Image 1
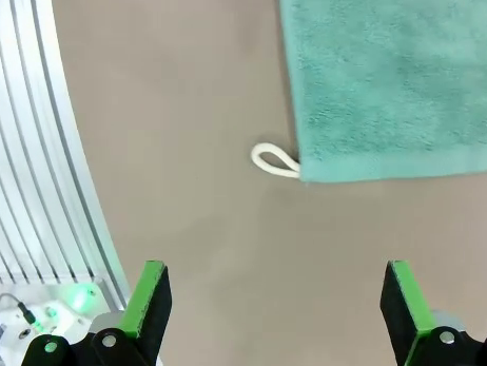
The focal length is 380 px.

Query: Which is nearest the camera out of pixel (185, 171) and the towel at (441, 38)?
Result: the towel at (441, 38)
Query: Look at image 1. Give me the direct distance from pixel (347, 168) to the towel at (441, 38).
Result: roughly 103 mm
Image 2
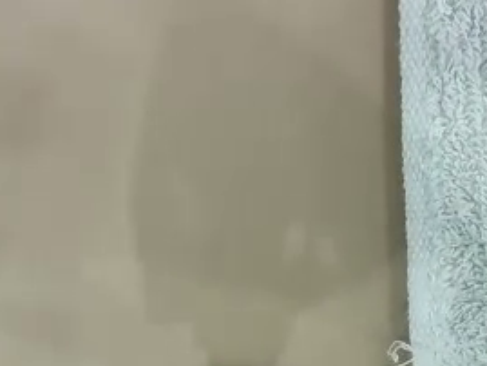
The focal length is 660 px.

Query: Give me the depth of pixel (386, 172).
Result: roughly 127 mm
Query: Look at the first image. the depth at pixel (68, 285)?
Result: roughly 461 mm
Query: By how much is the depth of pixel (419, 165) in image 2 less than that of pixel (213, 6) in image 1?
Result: 83 mm
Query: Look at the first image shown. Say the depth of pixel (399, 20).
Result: roughly 200 mm
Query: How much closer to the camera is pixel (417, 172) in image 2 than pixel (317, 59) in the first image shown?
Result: 89 mm
